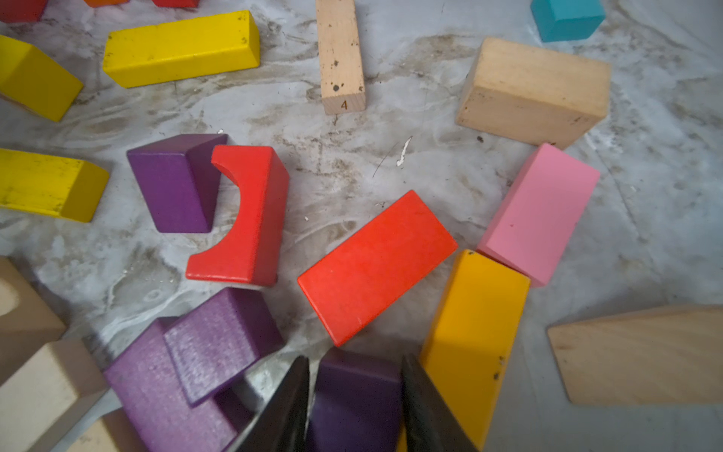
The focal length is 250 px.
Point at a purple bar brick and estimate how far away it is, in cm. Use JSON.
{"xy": [355, 422], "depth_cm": 8.6}
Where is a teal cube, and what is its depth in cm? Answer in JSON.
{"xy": [568, 19], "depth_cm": 14.6}
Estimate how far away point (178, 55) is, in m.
0.15
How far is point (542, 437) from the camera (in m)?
0.11
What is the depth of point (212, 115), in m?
0.16
